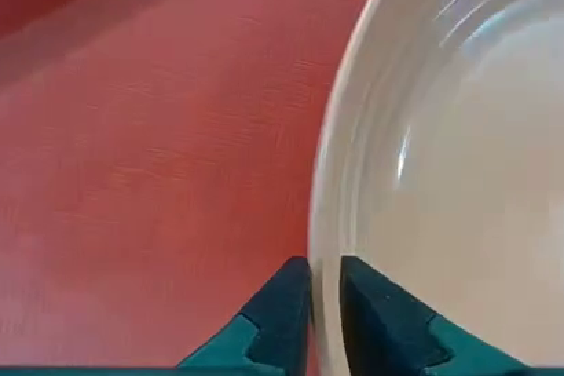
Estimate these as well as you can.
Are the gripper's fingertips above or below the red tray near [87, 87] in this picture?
Below.
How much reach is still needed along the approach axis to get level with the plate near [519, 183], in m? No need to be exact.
0.05 m.
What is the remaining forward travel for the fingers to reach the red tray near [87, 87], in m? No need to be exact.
0.05 m.
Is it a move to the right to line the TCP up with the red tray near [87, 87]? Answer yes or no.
No.
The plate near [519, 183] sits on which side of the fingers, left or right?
Right.
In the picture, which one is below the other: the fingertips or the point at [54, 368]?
The point at [54, 368].
